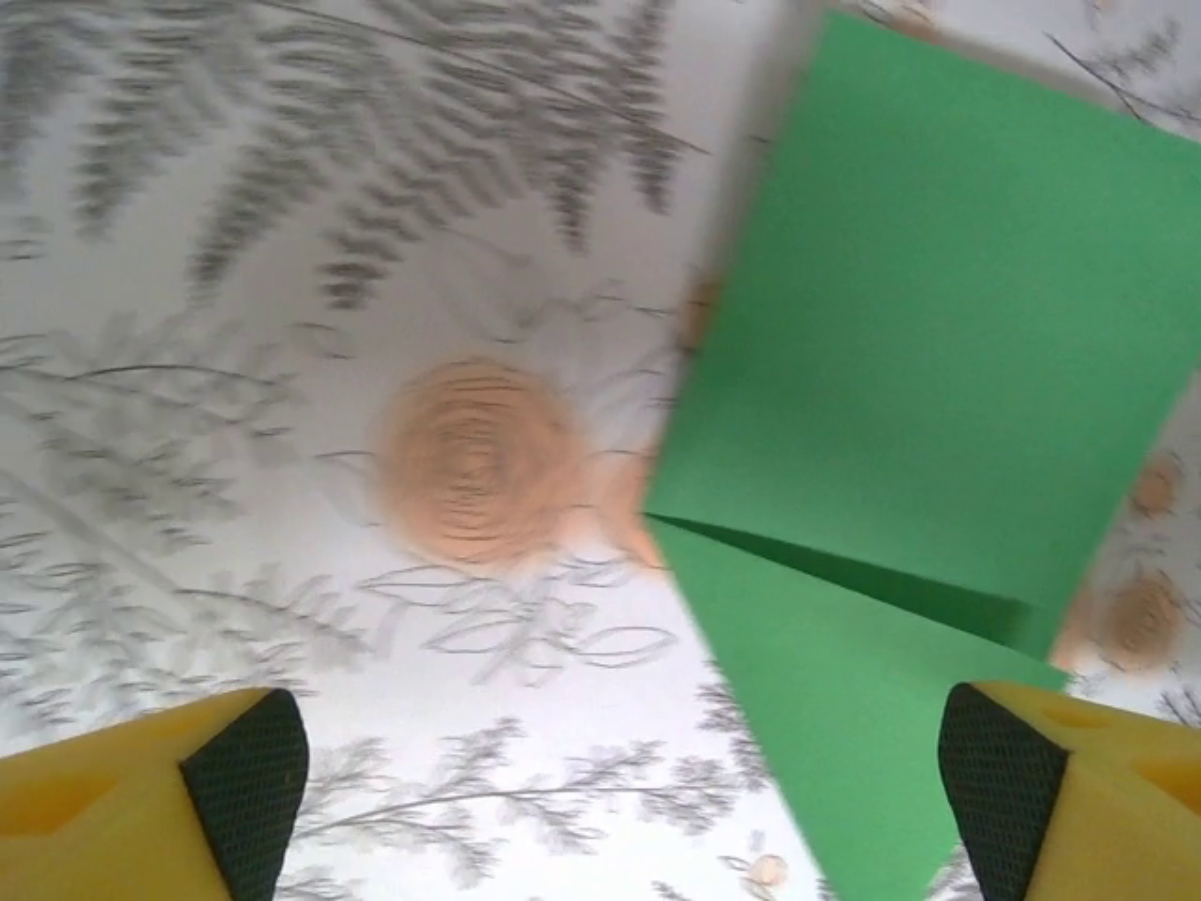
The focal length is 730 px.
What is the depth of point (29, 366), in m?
0.116
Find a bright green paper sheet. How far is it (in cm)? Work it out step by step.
Position in the image: (952, 346)
Endpoints: (783, 787), (1048, 90)
Size in the image = √((1048 - 783)² + (787 - 90)²) = 746 px
True size ≈ 16.8 cm
Depth = focal length · true size / size in the image = 730 · 16.8 / 746 = 16.4 cm
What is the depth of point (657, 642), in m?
0.155
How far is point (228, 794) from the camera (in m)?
0.078
